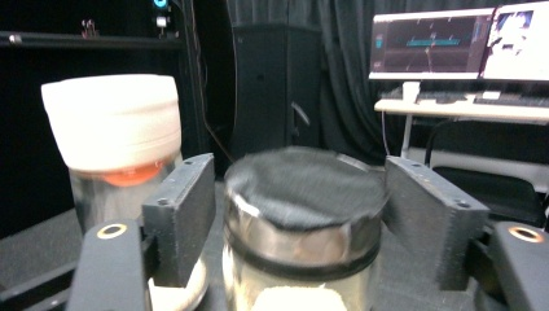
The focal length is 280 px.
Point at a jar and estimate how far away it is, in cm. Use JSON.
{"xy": [306, 196], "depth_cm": 7.2}
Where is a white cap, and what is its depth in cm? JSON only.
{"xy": [113, 113], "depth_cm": 11.5}
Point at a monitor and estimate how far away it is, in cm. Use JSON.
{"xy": [427, 43], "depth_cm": 157.8}
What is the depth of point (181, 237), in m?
0.072
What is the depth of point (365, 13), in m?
1.895
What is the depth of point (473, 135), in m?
1.021
